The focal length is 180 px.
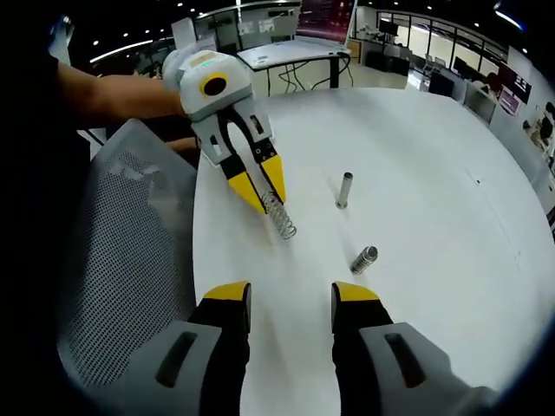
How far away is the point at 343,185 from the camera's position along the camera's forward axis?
210mm

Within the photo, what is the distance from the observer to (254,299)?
0.185 meters

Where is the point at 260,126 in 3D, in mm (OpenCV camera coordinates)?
(-26, -82, 184)

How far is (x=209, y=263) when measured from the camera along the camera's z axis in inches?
8.44

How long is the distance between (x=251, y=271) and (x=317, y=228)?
98mm

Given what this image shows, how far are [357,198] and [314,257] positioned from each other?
11.0 cm

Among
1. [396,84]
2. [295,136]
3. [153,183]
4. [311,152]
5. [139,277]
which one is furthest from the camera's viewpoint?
[396,84]

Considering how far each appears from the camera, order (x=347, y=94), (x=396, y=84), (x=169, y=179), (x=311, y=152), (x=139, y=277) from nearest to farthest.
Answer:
(x=139, y=277) → (x=169, y=179) → (x=311, y=152) → (x=347, y=94) → (x=396, y=84)

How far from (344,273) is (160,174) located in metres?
0.308

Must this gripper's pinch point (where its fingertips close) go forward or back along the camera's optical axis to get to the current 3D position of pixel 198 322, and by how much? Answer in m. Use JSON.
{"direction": "back", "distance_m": 0.064}

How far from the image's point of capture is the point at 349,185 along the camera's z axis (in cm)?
20.7

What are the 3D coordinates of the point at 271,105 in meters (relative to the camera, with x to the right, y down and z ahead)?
(-0.035, -0.273, 0.457)

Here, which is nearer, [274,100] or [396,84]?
[274,100]

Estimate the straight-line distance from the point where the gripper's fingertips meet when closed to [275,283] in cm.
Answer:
7.6

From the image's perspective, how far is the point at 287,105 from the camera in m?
0.449

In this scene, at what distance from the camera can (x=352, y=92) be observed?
1.619 ft

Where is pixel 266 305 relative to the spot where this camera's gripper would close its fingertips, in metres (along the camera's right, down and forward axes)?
(-0.024, 0.051, 0.054)

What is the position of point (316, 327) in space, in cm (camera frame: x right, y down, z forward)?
(3.4, 13.1, 16.0)

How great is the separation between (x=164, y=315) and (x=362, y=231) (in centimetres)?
27.4

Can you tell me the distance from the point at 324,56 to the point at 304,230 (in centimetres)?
41.1

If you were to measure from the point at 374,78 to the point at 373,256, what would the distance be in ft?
13.325

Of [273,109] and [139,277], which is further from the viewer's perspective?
[273,109]

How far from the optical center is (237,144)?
0.357 meters

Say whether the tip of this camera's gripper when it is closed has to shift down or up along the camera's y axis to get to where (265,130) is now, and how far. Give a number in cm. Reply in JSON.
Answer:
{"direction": "up", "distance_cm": 13.9}

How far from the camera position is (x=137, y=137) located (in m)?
0.208

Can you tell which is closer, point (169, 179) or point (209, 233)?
point (209, 233)

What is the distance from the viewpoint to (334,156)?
0.308 meters
